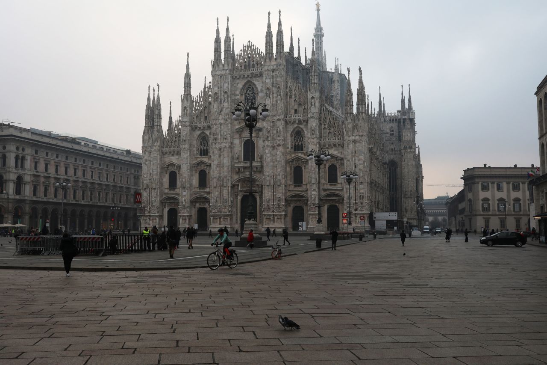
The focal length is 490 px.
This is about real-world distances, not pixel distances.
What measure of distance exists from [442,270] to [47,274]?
499 inches

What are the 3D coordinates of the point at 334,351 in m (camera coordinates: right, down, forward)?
(0.73, 2.01, 5.89)

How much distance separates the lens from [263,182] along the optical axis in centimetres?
6019

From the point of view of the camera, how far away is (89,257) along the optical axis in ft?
71.8

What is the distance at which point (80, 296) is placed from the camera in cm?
1045

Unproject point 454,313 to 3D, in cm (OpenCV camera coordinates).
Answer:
(306, 220, 834)

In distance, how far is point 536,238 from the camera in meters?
47.2

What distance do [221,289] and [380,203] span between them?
62.6 metres

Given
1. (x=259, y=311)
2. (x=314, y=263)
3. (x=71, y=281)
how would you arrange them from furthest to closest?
(x=314, y=263), (x=71, y=281), (x=259, y=311)

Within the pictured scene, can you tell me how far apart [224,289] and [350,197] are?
4676cm

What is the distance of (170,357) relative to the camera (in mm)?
5633

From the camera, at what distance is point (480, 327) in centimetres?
715

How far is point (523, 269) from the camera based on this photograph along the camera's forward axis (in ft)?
54.3

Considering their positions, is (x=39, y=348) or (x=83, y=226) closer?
(x=39, y=348)

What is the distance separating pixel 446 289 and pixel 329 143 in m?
48.1

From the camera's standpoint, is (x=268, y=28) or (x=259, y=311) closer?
(x=259, y=311)

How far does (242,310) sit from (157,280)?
5.52 m

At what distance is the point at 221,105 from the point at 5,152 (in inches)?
1118

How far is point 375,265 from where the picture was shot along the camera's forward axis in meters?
18.5

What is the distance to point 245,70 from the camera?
63.1m

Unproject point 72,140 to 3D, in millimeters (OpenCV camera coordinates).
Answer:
(-31420, -6464, 77062)

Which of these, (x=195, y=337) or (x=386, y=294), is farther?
(x=386, y=294)

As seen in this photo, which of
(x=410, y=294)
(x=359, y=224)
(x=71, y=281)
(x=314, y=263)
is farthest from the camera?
(x=359, y=224)
